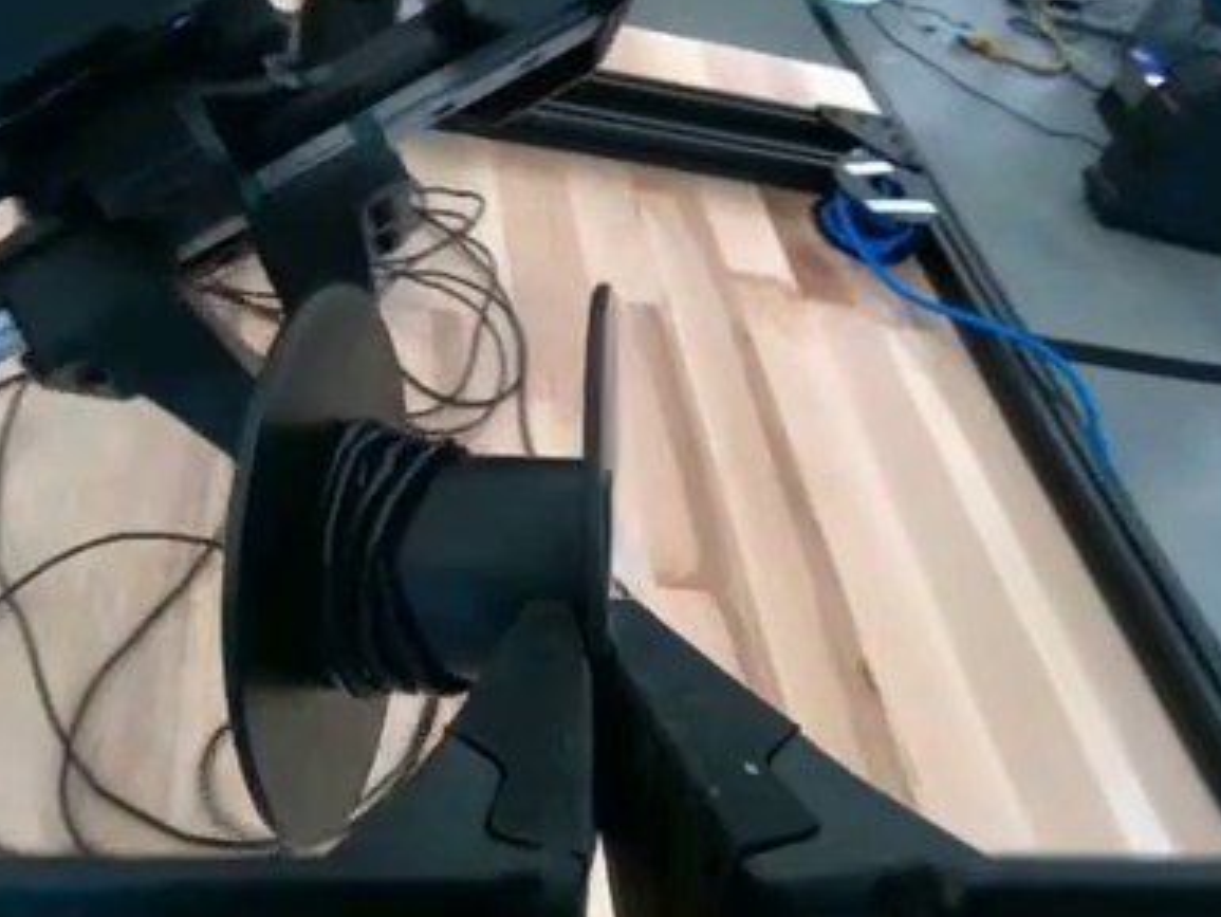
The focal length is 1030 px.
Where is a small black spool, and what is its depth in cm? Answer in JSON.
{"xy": [401, 540], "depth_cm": 12.3}
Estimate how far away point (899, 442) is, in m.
0.52
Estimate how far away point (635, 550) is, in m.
0.44
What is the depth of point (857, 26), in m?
3.02
